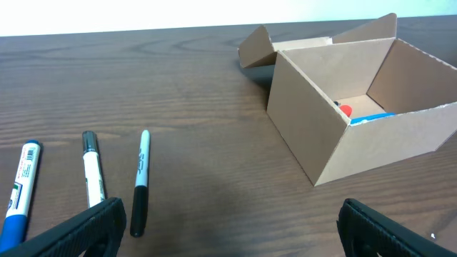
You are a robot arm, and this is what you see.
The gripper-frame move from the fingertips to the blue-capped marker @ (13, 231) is 19.0 cm to the left, 9.8 cm down and 7.1 cm forward.
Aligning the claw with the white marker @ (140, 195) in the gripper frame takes 9.1 cm to the left and 9.2 cm down.
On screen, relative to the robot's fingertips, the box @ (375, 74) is higher.
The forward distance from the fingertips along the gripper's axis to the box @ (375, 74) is 29.3 cm.
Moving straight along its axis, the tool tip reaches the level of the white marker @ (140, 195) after 11.1 cm.
